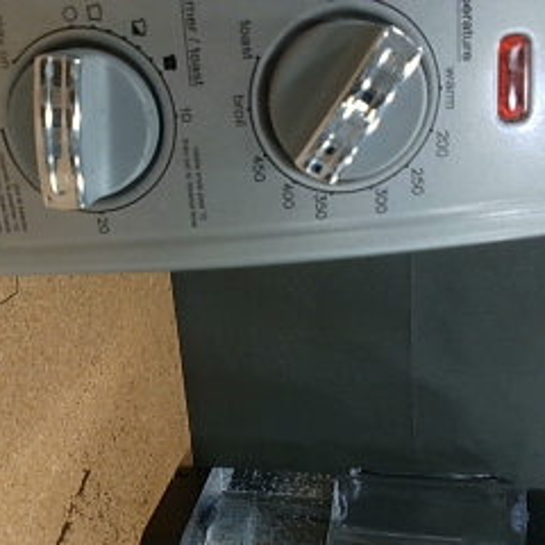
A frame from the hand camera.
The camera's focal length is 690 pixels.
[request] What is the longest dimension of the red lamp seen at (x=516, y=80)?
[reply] ~1.9 cm.
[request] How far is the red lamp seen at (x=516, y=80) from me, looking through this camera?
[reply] ~15.8 cm.
